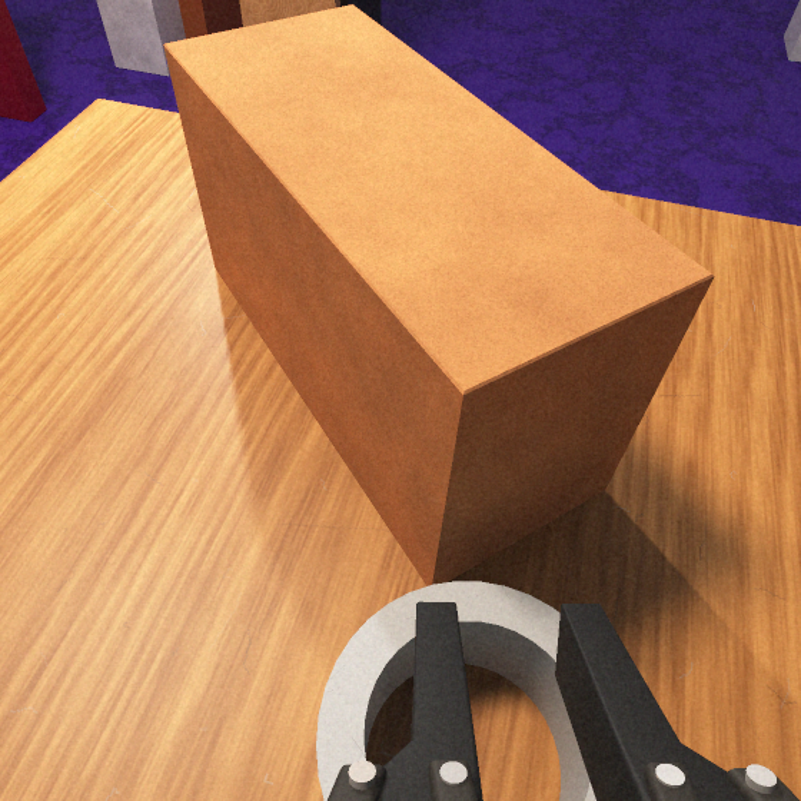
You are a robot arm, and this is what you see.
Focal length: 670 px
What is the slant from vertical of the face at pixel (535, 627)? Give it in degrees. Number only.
90
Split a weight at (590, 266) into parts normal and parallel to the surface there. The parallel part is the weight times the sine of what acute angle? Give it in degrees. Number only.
0
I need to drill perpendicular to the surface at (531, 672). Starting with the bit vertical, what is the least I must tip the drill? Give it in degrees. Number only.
90
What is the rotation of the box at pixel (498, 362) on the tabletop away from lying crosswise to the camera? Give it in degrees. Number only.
58
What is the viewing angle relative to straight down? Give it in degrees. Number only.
39
